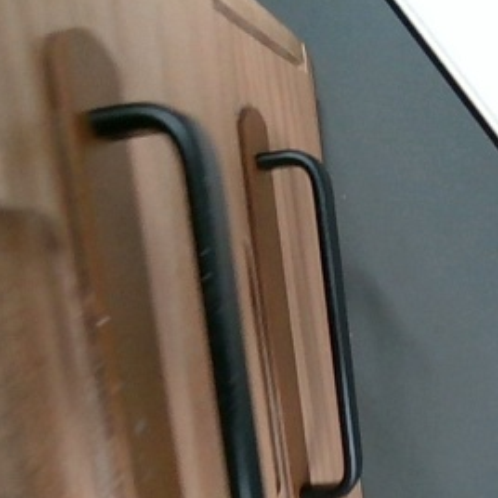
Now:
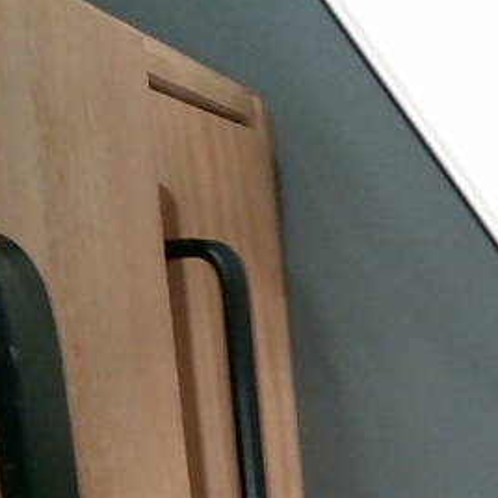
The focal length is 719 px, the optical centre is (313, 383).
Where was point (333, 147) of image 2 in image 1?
[368, 86]
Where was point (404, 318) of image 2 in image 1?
[434, 230]
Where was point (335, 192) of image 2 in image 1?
[371, 125]
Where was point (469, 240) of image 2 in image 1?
[488, 160]
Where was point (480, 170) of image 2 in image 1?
[496, 99]
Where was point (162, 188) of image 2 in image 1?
[254, 110]
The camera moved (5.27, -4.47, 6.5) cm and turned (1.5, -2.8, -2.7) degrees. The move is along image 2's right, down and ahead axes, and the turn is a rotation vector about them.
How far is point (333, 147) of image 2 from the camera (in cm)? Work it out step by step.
Same point in image 1: (368, 86)
Lens distortion: small
Without the rotation = (368, 86) rotated by (-1.5, 2.8, 2.7) degrees = (416, 110)
Shift in x = 416 - 333 = 83 px
Pixels from centre = 416 - 313 = 103 px
Depth = (focal length · move right - pixels from centre · move ahead) / shift = (719 · 5.27 - 103 · 6.5) / 83 = (3789.13 - 669.5) / 83 = 3119.63 / 83 = 37.6 cm
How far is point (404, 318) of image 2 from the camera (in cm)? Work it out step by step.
Same point in image 1: (434, 230)
Lens distortion: small
Without the rotation = (434, 230) rotated by (-1.5, 2.8, 2.7) degrees = (476, 255)
Shift in x = 476 - 404 = 72 px
Pixels from centre = 476 - 313 = 163 px
Depth = (focal length · move right - pixels from centre · move ahead) / shift = (719 · 5.27 - 163 · 6.5) / 72 = (3789.13 - 1059.5) / 72 = 2729.63 / 72 = 37.9 cm
